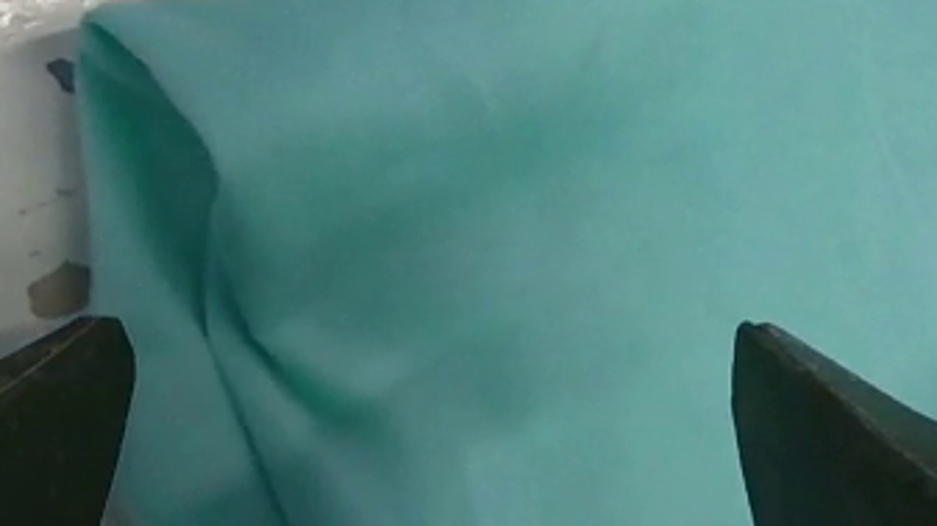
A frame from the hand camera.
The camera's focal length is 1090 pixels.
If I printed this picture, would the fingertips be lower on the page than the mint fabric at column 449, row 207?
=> yes
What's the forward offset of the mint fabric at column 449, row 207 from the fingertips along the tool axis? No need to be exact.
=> about 31 millimetres
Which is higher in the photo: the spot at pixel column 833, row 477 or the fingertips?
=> the fingertips
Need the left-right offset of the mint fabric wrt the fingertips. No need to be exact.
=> 2 millimetres right
